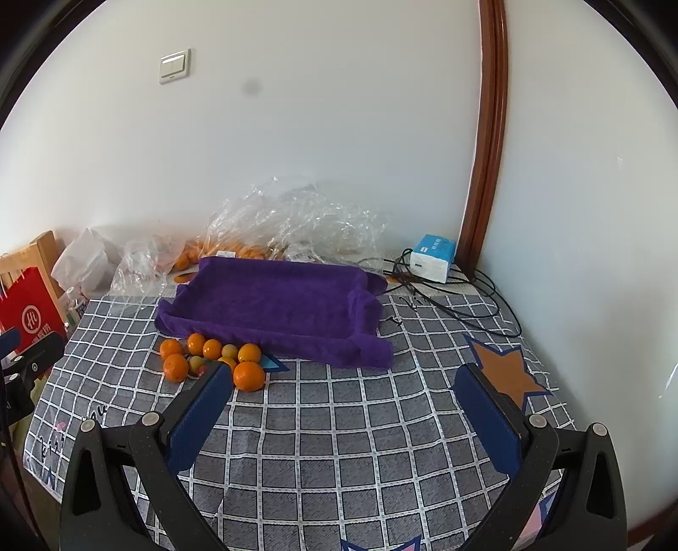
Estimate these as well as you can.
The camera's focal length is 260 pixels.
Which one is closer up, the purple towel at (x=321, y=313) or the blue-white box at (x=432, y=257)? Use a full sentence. For the purple towel at (x=321, y=313) versus the blue-white box at (x=432, y=257), closer to the camera is the purple towel.
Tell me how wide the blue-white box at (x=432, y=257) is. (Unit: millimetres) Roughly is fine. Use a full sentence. A grasp on the blue-white box at (x=432, y=257) requires a jaw opening of about 91mm.
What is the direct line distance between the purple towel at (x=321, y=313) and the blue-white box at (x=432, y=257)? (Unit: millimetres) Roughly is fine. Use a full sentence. The actual distance between the purple towel at (x=321, y=313) and the blue-white box at (x=432, y=257) is close to 273mm.
